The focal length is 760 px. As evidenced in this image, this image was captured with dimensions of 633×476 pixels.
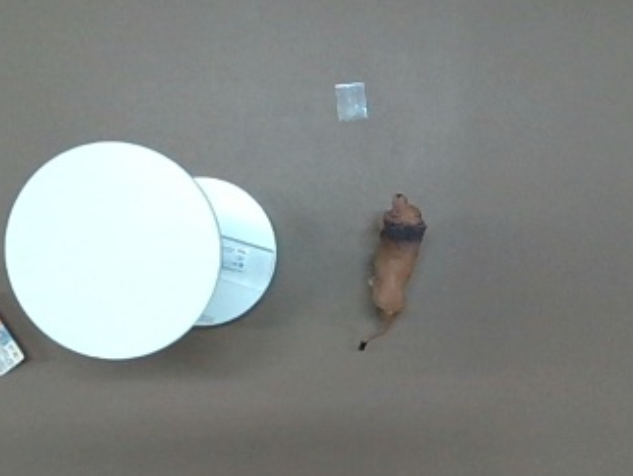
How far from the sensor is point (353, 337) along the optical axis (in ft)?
2.099

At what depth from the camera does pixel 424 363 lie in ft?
2.105

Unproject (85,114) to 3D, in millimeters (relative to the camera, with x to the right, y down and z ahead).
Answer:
(-191, -101, 631)

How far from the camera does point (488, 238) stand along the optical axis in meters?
0.643

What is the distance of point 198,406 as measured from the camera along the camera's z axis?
0.635 m

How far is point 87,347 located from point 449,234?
1.110ft

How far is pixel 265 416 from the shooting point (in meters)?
0.637

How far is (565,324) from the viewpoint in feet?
2.118

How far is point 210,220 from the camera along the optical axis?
16.17 inches

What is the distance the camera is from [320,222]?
0.639 meters

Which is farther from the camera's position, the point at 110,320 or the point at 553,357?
the point at 553,357

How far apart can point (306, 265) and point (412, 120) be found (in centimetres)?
14.9

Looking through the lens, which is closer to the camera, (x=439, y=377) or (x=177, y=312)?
(x=177, y=312)

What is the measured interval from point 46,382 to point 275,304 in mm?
205

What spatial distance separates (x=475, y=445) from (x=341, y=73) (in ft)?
1.097

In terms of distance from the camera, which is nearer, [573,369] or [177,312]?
[177,312]

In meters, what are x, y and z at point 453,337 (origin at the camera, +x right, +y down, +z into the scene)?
(0.116, 0.085, 0.643)

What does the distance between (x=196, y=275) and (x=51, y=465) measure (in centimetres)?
32.2

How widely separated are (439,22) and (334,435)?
357mm

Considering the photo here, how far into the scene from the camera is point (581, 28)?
2.117ft

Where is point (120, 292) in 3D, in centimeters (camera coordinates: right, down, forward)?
(-10.6, 3.0, 40.9)
